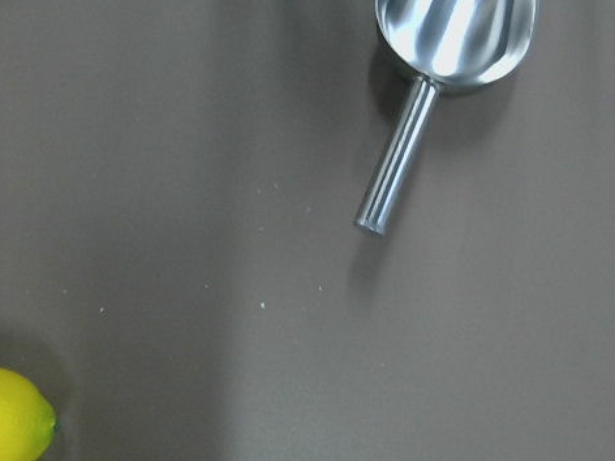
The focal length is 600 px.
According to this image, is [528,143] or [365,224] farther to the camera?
[528,143]

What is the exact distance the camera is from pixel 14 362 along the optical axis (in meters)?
0.382

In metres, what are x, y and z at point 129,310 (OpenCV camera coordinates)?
(-0.110, 0.049, 0.385)

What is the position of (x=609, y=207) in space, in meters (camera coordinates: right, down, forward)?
(0.203, -0.015, 0.392)

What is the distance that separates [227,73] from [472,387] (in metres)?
0.258

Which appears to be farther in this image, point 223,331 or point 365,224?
point 223,331

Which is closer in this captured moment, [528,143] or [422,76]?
[422,76]

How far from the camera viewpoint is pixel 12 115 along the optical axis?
39.3 centimetres

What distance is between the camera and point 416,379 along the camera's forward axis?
0.382m

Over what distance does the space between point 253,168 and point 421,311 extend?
14.3 centimetres

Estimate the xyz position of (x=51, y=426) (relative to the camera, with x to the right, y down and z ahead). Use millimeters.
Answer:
(-143, 110, 354)

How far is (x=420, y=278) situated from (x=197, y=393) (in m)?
0.157

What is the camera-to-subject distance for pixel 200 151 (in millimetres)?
393

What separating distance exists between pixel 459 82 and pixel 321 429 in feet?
0.758

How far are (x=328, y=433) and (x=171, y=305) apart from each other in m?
0.126

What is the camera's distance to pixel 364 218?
35.8 cm

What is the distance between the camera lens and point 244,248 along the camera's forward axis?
1.275 feet

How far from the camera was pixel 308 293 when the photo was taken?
0.386 metres

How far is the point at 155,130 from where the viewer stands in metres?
0.394

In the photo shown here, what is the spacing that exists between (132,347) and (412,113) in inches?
8.80

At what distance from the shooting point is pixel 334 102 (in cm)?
39.7
